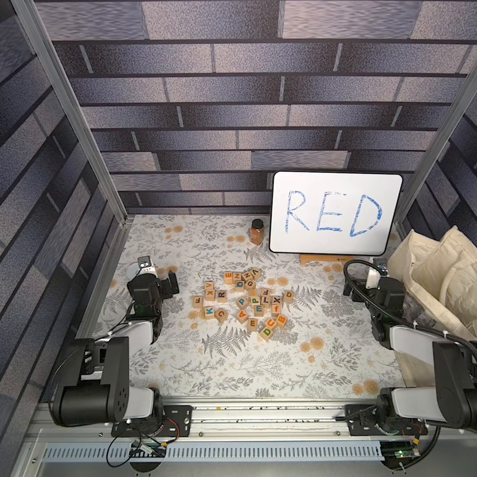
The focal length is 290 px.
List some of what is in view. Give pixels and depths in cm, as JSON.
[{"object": "wooden block letter D", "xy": [266, 333], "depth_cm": 88.1}, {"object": "brown spice jar", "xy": [257, 230], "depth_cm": 108.1}, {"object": "white dry-erase board", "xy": [311, 212], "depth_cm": 98.0}, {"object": "wooden block letter G", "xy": [221, 314], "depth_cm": 91.9}]
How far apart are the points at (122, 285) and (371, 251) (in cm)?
89.7
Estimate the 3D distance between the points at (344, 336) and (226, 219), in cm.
64.0
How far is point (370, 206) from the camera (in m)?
0.964
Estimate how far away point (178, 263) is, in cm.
108.4
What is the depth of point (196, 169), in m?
1.104
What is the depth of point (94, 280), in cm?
107.8
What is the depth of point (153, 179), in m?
1.135
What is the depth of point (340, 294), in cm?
100.1
